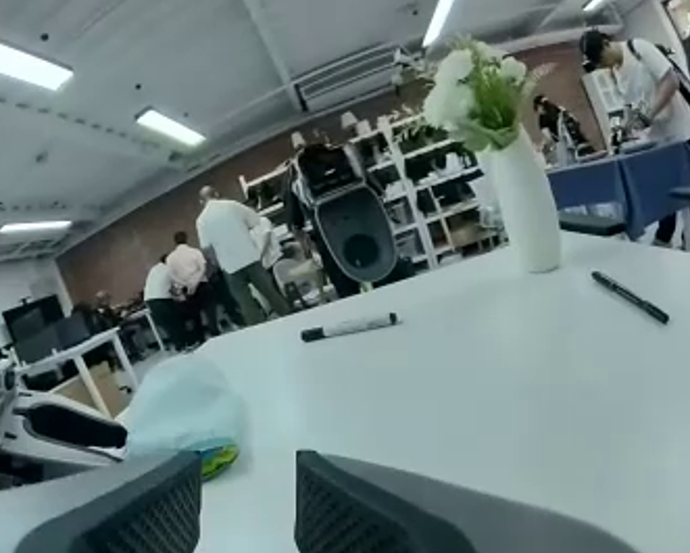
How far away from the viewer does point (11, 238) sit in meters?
3.057

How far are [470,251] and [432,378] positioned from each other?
167.72 inches

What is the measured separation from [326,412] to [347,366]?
3.49 inches

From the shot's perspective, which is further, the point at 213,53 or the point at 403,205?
the point at 403,205

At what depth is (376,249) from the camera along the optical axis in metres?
1.536

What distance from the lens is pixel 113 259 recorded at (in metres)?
4.184

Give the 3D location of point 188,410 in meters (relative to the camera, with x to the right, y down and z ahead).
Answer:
(-0.147, 0.132, 0.265)

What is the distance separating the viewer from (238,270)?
9.229ft

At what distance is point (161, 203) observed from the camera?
169.47 inches

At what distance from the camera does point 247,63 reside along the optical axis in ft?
9.781

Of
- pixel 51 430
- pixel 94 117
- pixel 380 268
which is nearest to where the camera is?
pixel 51 430

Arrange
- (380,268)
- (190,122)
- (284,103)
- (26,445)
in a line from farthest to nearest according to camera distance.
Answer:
(284,103) → (190,122) → (380,268) → (26,445)

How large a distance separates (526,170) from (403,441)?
0.389 m

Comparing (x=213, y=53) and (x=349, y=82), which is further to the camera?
(x=349, y=82)

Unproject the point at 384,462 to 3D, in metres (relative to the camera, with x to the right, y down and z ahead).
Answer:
(0.032, 0.123, 0.199)

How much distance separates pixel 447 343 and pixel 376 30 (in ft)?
13.924

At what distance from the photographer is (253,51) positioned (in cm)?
280.6

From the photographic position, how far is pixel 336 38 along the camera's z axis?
3.246 metres

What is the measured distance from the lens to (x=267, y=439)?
0.832 ft

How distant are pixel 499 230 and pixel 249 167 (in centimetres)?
349.8

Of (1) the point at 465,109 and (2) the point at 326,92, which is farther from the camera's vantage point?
(2) the point at 326,92

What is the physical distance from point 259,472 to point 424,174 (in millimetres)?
4349

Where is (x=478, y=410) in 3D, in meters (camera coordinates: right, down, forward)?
(0.102, 0.095, 0.226)
